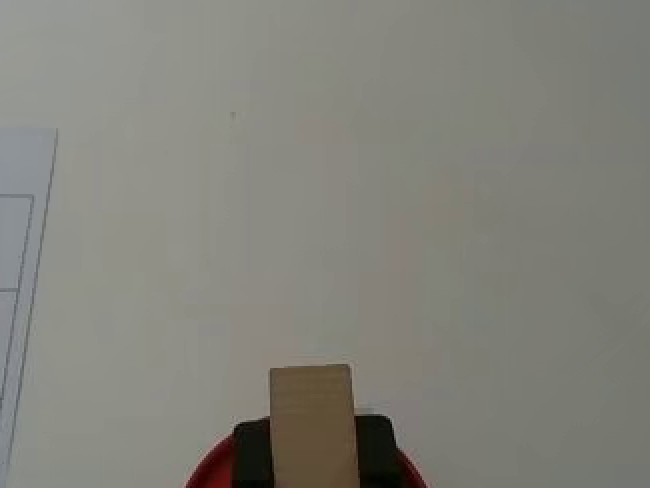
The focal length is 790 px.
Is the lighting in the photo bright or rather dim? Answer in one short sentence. The lighting is rather dim.
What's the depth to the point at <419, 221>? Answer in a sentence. Measured from the camera, the point at <419, 221> is 10 in away.
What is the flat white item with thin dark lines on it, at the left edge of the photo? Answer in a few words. A sheet of paper
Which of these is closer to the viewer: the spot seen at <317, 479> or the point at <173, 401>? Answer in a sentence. Comparing the spot seen at <317, 479> with the point at <173, 401>, the nearer to the camera is the spot seen at <317, 479>.
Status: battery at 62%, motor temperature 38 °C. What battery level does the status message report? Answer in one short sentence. The battery is at 62%.
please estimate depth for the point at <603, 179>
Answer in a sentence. The z-distance from the camera to the point at <603, 179> is 10 in.
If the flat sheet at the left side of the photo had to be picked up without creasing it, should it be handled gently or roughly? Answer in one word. Gently
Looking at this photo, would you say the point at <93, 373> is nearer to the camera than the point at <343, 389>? no
